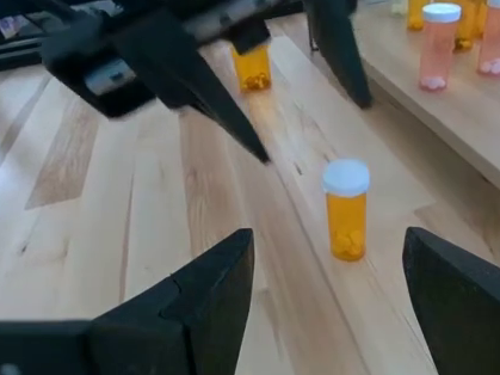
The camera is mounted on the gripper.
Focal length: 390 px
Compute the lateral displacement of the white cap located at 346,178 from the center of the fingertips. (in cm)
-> right: 1.7 centimeters
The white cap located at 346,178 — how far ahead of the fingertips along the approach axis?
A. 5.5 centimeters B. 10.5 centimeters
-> B
